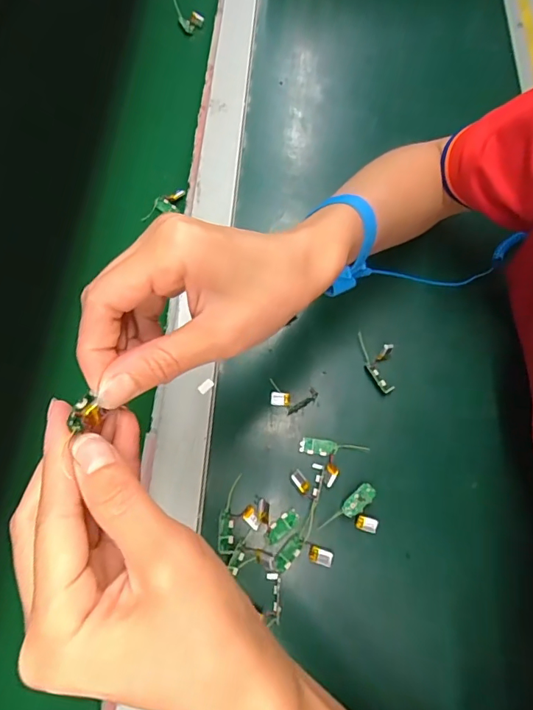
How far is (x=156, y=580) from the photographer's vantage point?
0.170m

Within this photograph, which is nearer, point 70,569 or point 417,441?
point 70,569

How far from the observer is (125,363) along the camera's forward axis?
19.9 centimetres

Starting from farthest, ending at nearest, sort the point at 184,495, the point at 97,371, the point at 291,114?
the point at 291,114 > the point at 184,495 > the point at 97,371

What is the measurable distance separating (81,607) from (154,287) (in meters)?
0.116

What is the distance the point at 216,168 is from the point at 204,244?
0.929ft

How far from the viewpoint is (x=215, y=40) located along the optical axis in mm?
481

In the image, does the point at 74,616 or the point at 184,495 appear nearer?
the point at 74,616

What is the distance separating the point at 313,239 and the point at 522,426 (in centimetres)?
25.8

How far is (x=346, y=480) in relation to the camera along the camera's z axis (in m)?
0.367

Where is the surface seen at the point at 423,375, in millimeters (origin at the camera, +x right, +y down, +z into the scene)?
(130, 13, 392)

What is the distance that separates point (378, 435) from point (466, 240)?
193 millimetres

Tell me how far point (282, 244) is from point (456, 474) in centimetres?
24.5

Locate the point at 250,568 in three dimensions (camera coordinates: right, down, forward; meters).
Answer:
(-0.011, 0.145, 0.351)

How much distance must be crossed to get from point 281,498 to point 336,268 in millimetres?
196

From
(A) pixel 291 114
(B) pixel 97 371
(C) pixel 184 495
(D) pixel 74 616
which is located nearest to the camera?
(D) pixel 74 616

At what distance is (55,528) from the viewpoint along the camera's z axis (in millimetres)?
178

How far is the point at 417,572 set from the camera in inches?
13.98

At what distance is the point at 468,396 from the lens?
38.8cm

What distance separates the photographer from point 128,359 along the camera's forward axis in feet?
0.653

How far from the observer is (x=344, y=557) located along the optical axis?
354mm

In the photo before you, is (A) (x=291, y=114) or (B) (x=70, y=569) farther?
(A) (x=291, y=114)

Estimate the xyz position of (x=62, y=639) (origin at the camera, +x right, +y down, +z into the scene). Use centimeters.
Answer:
(-6.5, 8.9, 16.4)
